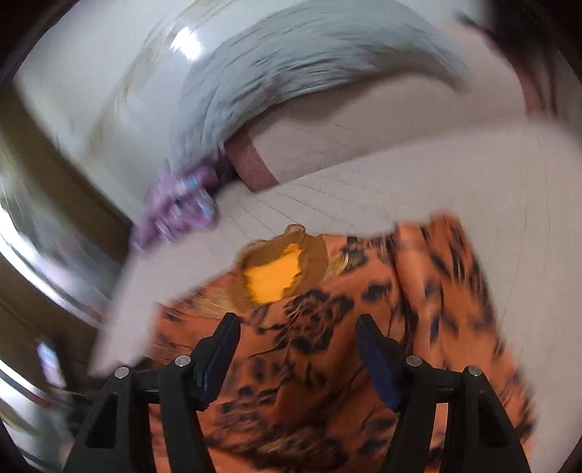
Looking at the point at (x=307, y=241) and the point at (x=298, y=200), the camera sits closer to the point at (x=307, y=241).
Looking at the point at (x=454, y=243) and the point at (x=427, y=145), the camera sits closer to the point at (x=454, y=243).
Looking at the point at (x=252, y=240) and the point at (x=228, y=200), the camera sits closer to the point at (x=252, y=240).
